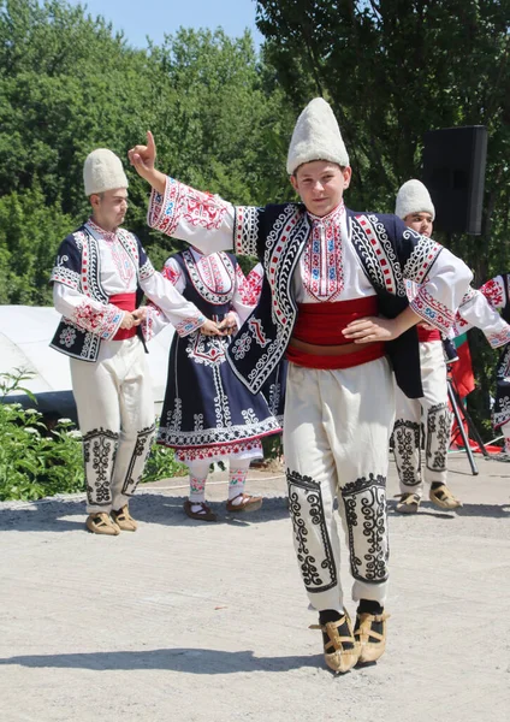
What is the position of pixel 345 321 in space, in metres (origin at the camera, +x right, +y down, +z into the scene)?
(0.33, -0.14, 4.22)

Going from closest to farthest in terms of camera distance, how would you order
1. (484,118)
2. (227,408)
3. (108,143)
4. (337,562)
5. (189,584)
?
(337,562) < (189,584) < (227,408) < (484,118) < (108,143)

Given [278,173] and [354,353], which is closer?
[354,353]

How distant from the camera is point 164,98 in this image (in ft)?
139

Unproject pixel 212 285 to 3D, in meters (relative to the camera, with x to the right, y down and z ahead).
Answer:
(-0.27, -0.48, 7.41)

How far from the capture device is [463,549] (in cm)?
637

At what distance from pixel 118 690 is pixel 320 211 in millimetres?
1832

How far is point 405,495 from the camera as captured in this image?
7.62 meters

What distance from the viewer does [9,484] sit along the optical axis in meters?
8.36

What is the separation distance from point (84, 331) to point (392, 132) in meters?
6.70

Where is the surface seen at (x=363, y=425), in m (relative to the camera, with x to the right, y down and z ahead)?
(0.40, 0.23, 4.21)

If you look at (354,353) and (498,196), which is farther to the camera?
(498,196)

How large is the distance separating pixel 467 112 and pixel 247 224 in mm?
8423

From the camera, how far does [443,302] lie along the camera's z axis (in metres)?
4.23

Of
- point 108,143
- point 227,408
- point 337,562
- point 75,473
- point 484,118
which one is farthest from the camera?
point 108,143

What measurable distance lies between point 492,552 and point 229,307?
237 cm

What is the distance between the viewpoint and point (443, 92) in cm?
1216

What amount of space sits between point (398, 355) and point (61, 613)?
190cm

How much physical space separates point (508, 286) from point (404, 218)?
33.1 inches

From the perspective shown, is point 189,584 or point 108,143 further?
point 108,143

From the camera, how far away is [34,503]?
788 centimetres

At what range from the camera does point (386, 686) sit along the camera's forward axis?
12.9 ft

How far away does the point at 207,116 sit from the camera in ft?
139
